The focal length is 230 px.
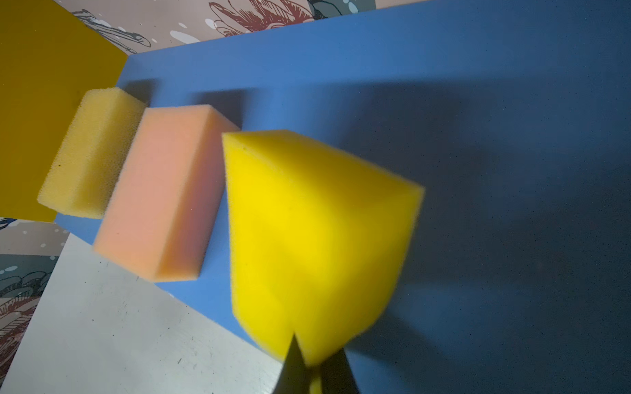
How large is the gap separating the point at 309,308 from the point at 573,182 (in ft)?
0.354

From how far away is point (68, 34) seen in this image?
0.235m

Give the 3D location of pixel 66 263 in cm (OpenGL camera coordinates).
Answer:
(-52.4, -13.0, -48.9)

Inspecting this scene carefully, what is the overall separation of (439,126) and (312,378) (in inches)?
4.38

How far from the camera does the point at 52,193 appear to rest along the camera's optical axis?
0.208 meters

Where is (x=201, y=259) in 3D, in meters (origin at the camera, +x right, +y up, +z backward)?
(-0.074, -0.037, -0.150)

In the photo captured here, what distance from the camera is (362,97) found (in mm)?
133

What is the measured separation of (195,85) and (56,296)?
57.2 centimetres

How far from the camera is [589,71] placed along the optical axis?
93mm

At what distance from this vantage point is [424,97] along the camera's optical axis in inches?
4.65

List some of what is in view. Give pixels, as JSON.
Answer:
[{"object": "bright yellow sponge", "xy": [309, 220]}]

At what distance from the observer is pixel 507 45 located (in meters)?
0.108

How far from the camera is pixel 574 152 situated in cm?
8.9

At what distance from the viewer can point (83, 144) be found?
0.676 ft

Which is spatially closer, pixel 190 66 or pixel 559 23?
pixel 559 23

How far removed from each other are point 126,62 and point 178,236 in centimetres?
27.5

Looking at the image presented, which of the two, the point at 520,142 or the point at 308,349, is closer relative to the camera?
the point at 308,349

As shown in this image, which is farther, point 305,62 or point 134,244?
point 305,62
